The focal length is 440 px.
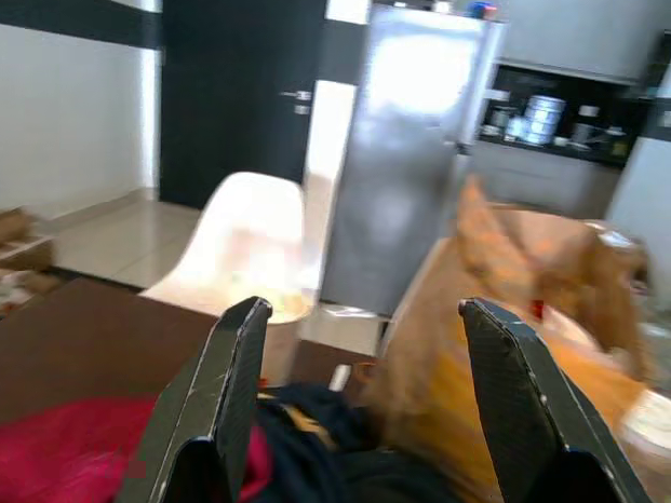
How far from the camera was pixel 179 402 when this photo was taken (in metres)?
0.072

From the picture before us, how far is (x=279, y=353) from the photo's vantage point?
518mm

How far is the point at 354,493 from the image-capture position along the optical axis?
248mm

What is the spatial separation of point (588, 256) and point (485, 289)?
122 millimetres

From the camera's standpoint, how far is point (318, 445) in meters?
0.273

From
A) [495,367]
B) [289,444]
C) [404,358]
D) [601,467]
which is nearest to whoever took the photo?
[601,467]

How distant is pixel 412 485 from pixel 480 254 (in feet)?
0.672

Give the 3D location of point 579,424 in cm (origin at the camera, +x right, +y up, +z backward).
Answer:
(3.8, -2.7, -6.8)

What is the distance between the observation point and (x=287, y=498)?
9.18 inches

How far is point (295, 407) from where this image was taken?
357 mm

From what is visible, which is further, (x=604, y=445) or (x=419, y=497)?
(x=419, y=497)

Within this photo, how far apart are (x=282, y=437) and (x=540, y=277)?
0.278 m

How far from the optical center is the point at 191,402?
0.072 m

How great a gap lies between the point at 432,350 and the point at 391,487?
102 millimetres

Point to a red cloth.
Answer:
(65,470)

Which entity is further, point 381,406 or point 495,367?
point 381,406

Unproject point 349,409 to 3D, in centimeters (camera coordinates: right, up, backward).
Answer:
(1.3, -14.5, -40.3)

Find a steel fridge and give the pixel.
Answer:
(413, 146)

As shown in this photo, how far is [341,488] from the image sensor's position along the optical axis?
0.805 feet
